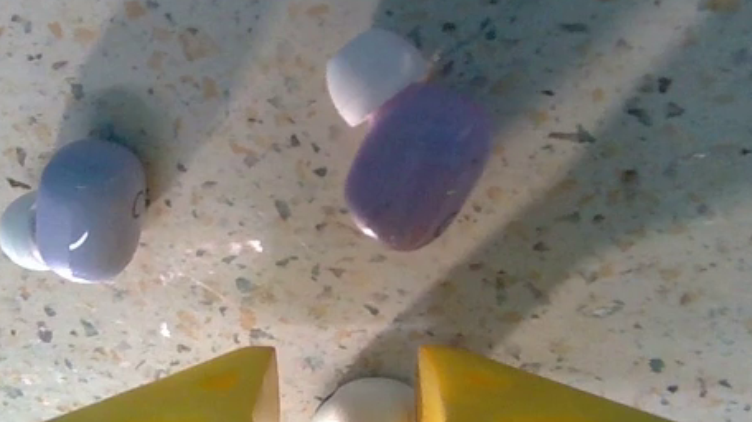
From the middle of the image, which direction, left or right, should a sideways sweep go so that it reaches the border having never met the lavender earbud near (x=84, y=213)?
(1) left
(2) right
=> (2) right
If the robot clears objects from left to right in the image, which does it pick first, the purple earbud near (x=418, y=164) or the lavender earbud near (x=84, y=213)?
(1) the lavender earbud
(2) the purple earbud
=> (1) the lavender earbud
